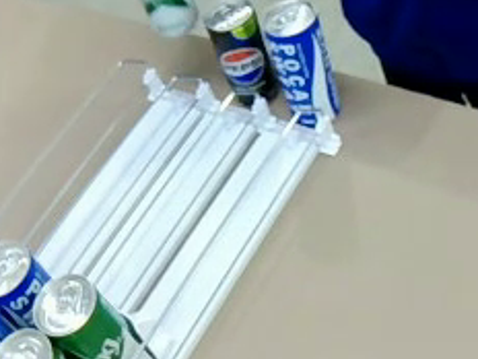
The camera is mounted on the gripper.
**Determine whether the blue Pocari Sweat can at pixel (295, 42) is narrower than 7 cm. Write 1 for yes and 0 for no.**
1

